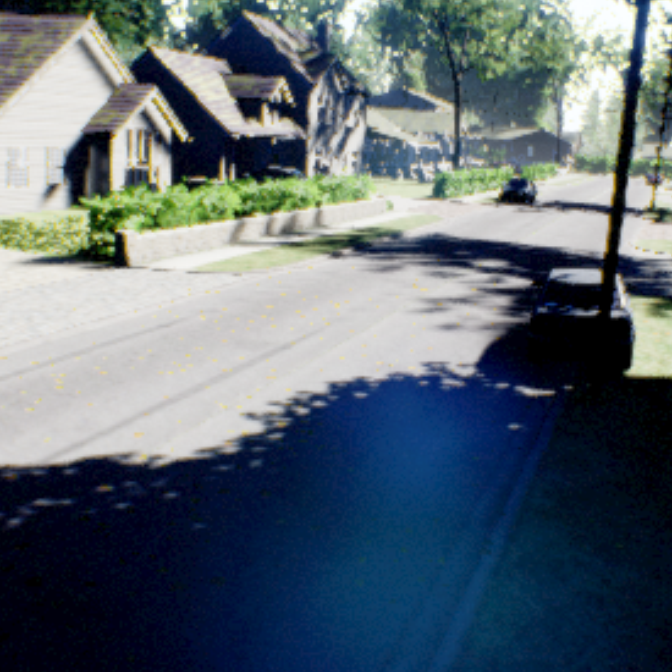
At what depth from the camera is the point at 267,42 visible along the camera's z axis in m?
52.4

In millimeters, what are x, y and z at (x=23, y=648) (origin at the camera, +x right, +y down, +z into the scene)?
(-2373, 2390, 6512)

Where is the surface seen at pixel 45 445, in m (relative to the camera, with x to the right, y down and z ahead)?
(-3.52, 1.32, 10.18)

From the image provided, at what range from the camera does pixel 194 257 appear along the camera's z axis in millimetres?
23400

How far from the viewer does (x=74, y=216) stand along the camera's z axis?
3144 cm

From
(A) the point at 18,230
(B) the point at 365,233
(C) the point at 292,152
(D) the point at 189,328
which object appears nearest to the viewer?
(D) the point at 189,328

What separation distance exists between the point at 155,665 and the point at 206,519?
229 cm

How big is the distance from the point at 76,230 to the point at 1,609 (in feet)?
73.1

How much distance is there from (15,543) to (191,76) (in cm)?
4169

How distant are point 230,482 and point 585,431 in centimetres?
512

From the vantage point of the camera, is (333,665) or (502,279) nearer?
(333,665)

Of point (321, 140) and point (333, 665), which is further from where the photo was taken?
point (321, 140)

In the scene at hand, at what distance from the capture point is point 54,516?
27.9 ft

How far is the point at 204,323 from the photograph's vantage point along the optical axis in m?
16.4

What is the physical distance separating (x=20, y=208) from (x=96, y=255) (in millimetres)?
10475

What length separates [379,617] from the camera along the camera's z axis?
22.9 ft

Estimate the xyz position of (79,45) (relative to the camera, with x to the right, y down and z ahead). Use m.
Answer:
(-10.40, -12.03, 32.64)

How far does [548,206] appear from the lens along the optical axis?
2045 inches

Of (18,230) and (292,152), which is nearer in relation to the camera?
(18,230)

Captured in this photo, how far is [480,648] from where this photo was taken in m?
6.41

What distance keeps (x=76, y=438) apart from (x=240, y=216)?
19659mm

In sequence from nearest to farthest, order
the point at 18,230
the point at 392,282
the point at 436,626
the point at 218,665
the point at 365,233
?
the point at 218,665
the point at 436,626
the point at 392,282
the point at 18,230
the point at 365,233

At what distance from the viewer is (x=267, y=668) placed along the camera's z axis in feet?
20.8
